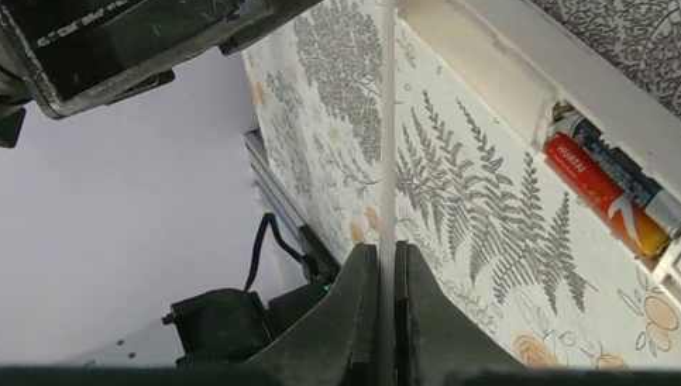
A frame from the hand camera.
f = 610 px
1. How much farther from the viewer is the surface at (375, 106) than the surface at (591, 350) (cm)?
Around 11.5 centimeters, I think.
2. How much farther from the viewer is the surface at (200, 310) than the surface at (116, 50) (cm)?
Around 29.4 centimeters, I think.
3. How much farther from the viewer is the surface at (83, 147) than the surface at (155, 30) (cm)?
Around 50.5 centimeters, I think.
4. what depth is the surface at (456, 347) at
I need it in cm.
Close to 8.1 centimeters.
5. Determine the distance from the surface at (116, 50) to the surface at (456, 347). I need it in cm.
18.0 centimeters or so.
